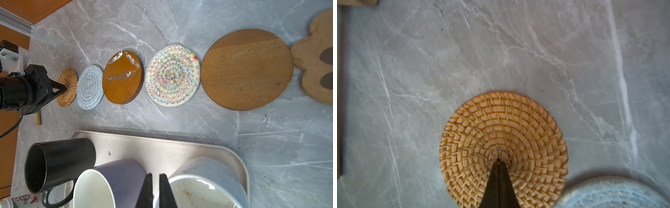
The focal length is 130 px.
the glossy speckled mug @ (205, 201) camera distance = 19.8 centimetres.
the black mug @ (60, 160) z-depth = 23.2 centimetres.
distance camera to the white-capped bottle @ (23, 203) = 33.7 centimetres.
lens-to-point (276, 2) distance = 19.7 centimetres.
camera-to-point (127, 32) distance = 30.3 centimetres.
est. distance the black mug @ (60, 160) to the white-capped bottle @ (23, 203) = 27.0 centimetres.
